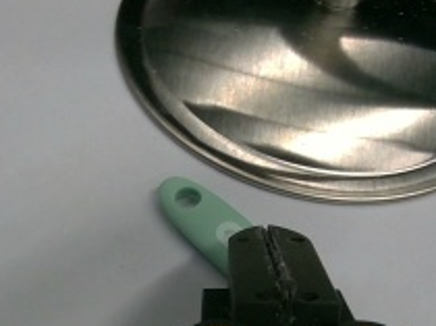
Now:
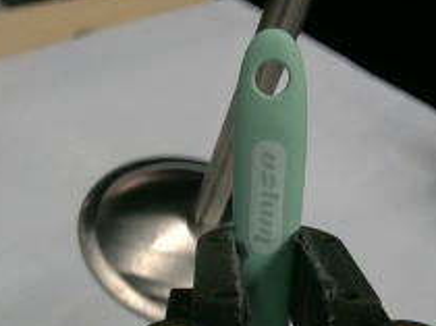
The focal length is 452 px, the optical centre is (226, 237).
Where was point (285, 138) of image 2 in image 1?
moved
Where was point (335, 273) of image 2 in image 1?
on the gripper
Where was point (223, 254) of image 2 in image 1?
on the gripper
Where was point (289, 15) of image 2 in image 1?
out of view
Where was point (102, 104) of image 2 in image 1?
out of view
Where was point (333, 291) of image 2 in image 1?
on the gripper
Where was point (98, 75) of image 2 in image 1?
out of view
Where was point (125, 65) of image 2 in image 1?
out of view
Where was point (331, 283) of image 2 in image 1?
on the gripper
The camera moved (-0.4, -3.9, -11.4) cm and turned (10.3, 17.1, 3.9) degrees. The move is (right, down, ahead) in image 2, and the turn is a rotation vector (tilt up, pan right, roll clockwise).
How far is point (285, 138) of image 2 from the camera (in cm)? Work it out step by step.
Match in image 1: it moved, so can't triangulate
Depth ~ 9.2 cm
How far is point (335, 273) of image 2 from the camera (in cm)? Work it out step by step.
Match in image 1: it moves with the camera, so can't triangulate
Depth ~ 8.6 cm
